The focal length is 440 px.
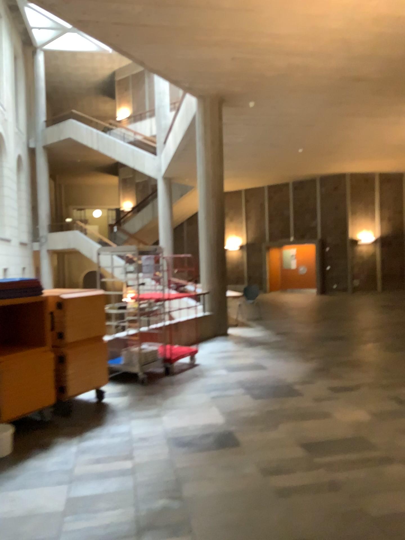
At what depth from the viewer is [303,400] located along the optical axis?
474cm

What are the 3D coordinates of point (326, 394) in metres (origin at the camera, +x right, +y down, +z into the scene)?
(1.36, 1.38, 4.88)

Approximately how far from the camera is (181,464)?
3.44m

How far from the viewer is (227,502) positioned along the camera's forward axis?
2.88m

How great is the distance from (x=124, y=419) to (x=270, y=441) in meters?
1.48

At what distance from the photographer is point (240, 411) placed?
14.9 feet

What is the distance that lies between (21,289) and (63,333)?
2.07ft

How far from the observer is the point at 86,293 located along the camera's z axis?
4.76 m

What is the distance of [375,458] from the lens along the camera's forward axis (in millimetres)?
3449

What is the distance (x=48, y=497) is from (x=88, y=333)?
2.06 meters

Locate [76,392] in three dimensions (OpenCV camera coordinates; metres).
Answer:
(-1.34, 1.30, 4.68)

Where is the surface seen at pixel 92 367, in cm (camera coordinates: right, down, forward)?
(-122, 109, 489)

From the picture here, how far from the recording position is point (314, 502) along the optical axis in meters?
2.84

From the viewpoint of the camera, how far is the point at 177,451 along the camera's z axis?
366 centimetres

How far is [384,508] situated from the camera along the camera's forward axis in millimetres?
2752
